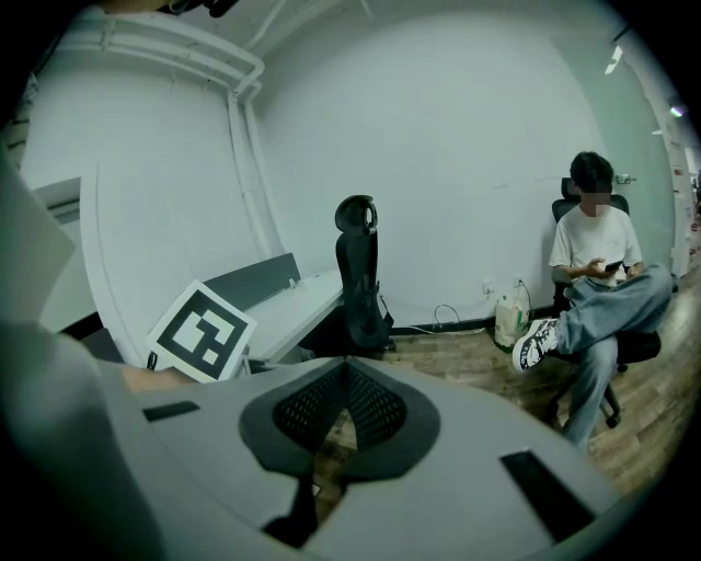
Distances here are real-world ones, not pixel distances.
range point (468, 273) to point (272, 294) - 140.0 cm.
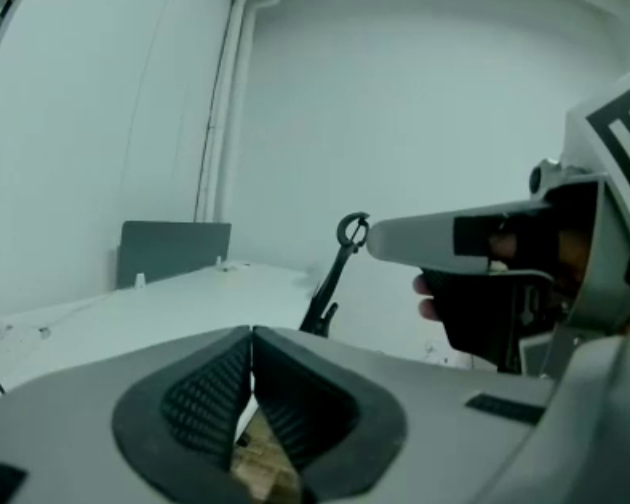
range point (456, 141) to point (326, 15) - 134.0 cm.
